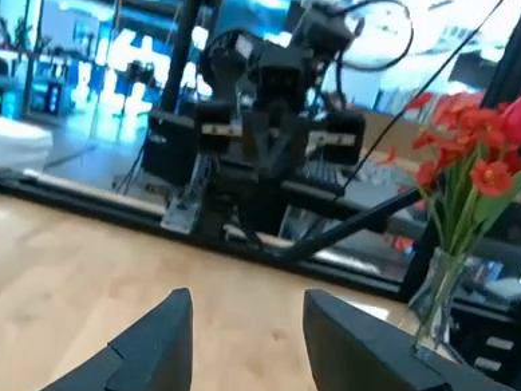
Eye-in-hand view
> I want to know the distance between the gripper fingertips and the red bloom @ (489, 174). No need to be exact. Say it as you would aloud.
three hundred eighty-four millimetres
